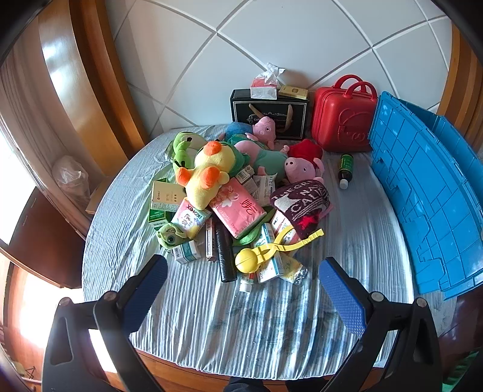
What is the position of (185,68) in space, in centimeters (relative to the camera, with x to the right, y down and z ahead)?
(-22.5, -55.5, 58.5)

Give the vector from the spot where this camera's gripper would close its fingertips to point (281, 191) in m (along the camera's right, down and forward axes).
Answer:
(0.085, -0.062, 0.251)

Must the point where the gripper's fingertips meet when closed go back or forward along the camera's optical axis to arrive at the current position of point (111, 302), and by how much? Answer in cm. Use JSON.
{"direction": "back", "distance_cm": 6.9}

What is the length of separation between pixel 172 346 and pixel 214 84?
88.9cm

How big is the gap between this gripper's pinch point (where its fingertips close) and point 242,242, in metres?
0.296

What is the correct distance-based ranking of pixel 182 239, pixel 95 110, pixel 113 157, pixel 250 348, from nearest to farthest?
1. pixel 250 348
2. pixel 182 239
3. pixel 95 110
4. pixel 113 157

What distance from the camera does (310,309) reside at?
0.343 metres

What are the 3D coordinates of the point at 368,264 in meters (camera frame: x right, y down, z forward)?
(0.331, 0.155, 0.383)

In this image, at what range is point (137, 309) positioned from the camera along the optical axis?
0.071 m

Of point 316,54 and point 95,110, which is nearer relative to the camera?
point 316,54

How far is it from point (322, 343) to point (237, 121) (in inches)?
28.92

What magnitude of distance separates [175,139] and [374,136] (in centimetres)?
67.0

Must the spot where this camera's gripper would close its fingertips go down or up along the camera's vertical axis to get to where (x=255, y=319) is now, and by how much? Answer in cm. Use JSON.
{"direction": "down", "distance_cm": 21.7}

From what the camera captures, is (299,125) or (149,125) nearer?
(299,125)

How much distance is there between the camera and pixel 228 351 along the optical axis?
1.007ft

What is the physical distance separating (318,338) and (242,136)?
60.5cm

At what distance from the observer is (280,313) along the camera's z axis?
35.1cm

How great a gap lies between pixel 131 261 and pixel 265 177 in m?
0.444

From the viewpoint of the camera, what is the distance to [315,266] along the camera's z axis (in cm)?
40.3

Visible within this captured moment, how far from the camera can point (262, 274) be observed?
385mm

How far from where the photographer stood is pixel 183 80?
62.8 cm

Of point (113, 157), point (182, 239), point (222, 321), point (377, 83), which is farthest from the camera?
point (113, 157)

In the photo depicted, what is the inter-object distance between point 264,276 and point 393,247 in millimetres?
394

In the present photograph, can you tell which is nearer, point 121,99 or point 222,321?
point 222,321

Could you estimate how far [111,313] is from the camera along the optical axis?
0.181 ft

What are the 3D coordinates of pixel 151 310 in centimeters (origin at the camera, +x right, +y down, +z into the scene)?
(-21.9, 26.1, 36.3)

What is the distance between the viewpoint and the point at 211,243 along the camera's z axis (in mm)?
430
